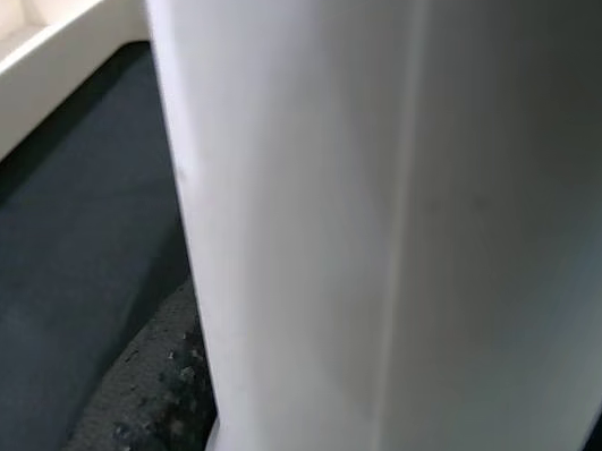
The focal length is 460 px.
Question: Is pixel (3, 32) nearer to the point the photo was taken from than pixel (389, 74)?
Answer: No.

